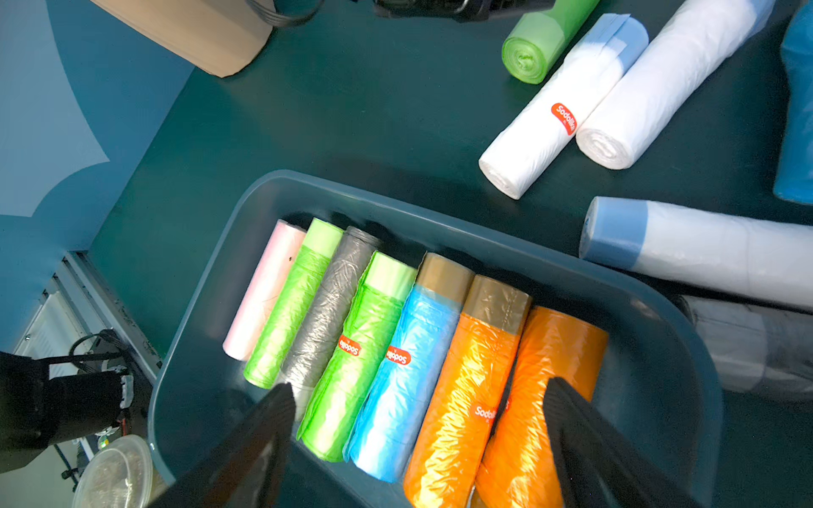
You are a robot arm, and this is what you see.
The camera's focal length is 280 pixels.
Which direction should a lid resting on the bright green roll at (543, 32) be shifted in the image to cover the grey roll at (309, 353) instead, left or right?
Options: left | right
Answer: left
Splitting the image with a vertical line between the grey roll at (309, 353) and the bright green roll at (543, 32), is the grey roll at (309, 353) in the left or right part?
Options: right | left
Answer: left
